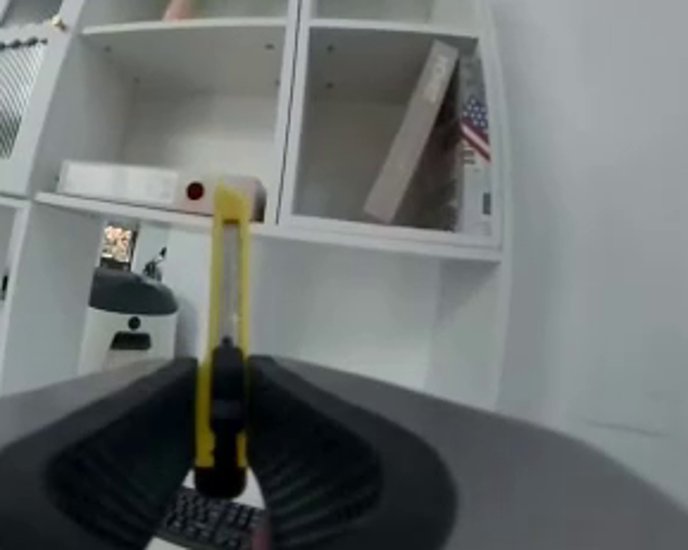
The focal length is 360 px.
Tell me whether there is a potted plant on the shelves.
No, there is no potted plant visible on the shelves.
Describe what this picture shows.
A dark gripper holds a yellow utility knife upright in front of a white shelving unit with a few boxes on it, with a black and white appliance at the left and part of a keyboard below.
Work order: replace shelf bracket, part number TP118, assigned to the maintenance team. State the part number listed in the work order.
The part number listed is TP118.
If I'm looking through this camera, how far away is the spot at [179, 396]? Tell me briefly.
10.0cm.
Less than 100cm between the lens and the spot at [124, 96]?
yes
